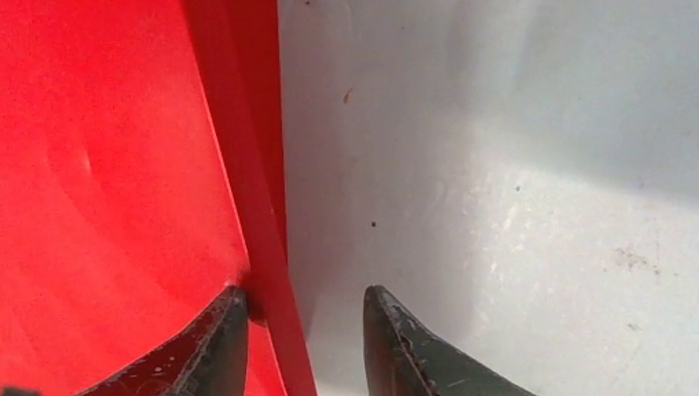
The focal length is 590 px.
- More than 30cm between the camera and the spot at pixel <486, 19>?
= No.
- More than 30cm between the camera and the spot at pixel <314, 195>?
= No.
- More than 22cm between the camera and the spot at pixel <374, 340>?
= No.
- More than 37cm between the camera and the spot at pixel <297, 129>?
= No.
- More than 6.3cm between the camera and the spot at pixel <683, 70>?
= Yes.
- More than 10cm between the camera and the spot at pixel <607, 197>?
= Yes.
